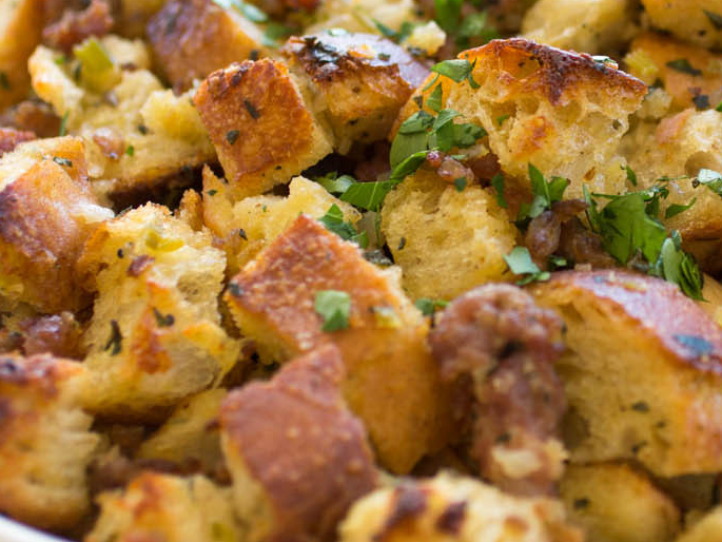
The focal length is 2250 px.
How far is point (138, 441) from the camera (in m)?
0.31
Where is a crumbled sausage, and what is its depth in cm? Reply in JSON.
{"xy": [505, 384], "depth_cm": 29.5}
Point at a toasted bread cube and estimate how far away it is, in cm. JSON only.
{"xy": [445, 540], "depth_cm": 27.5}
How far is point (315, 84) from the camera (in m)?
0.34
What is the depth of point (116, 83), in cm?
35.9
